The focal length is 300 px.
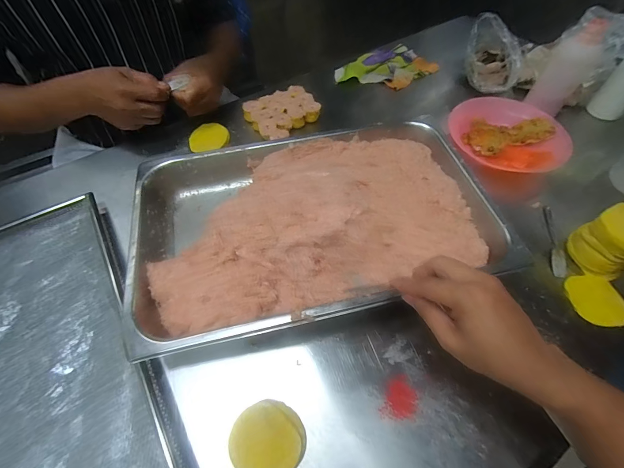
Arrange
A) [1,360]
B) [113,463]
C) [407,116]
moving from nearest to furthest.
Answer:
[113,463] → [1,360] → [407,116]

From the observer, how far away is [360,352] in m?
0.40

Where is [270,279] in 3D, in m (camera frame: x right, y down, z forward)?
(-0.057, 0.062, 0.410)

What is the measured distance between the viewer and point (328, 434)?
1.157 feet

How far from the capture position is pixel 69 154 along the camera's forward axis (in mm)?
700

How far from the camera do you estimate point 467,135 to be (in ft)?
2.00

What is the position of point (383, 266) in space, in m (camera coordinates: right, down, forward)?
(0.104, 0.047, 0.435)

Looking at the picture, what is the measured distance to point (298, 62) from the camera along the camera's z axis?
1.84 m

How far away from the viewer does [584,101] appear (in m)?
0.68

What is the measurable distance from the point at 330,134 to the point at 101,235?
1.331 ft

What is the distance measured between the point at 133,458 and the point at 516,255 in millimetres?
520

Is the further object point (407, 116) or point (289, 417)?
point (407, 116)

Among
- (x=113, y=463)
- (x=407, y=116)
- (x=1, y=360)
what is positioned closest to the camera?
(x=113, y=463)

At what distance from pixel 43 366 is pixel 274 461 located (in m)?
0.32

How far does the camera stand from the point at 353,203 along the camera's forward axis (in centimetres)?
43.1

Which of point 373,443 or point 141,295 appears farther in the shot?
point 141,295

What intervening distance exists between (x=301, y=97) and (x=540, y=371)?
61.6 cm

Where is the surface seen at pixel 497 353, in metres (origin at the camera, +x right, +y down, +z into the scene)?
(0.154, 0.099, 0.250)

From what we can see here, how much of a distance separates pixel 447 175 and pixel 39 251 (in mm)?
668

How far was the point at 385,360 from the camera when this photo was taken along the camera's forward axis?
1.292 feet

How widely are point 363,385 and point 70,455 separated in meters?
0.34

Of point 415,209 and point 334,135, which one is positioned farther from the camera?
point 334,135

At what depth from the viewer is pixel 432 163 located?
532 millimetres
